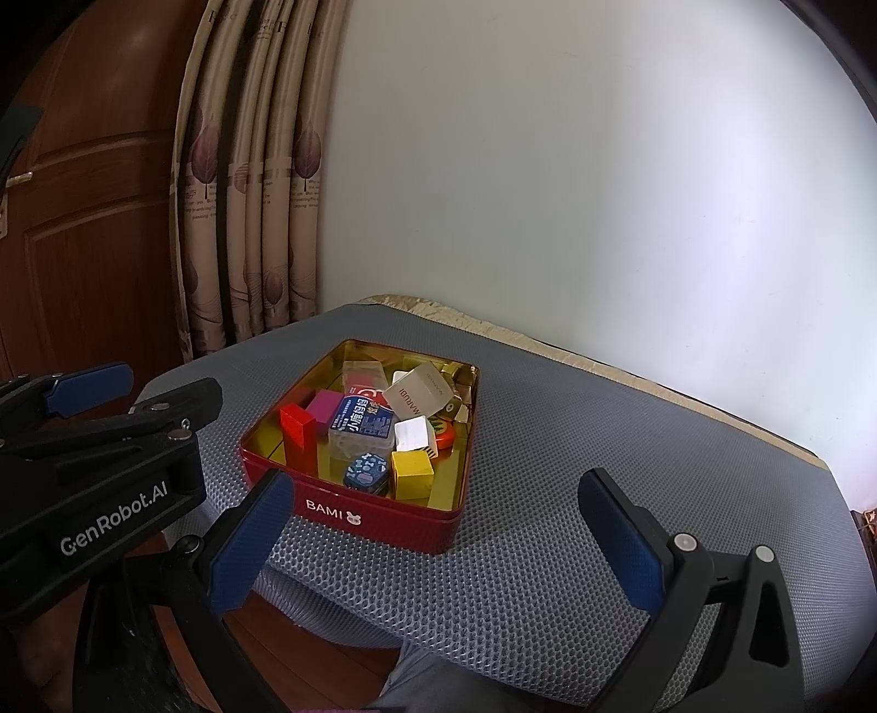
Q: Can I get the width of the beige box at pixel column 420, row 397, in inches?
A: 2.3 inches
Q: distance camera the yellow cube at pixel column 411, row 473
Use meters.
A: 0.274 meters
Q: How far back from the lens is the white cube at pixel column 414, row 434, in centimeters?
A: 30.4 centimeters
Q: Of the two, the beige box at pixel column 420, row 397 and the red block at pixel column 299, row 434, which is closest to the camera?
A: the red block
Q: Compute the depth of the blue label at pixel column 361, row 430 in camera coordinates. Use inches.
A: 11.9 inches
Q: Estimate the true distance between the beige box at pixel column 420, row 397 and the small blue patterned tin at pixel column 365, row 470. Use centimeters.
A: 8.5 centimeters
